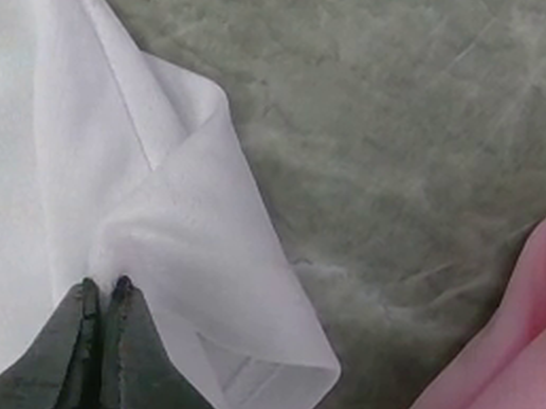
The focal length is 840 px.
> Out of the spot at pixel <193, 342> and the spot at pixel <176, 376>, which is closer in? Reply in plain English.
The spot at pixel <176, 376>.
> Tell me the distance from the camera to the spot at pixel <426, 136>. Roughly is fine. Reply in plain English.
The spot at pixel <426, 136> sits about 0.18 metres away.
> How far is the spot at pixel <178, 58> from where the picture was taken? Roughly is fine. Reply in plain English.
0.16 metres.
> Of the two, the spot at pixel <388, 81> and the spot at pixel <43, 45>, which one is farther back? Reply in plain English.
the spot at pixel <388, 81>
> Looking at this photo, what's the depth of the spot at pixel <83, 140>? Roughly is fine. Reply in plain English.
About 0.15 metres from the camera.
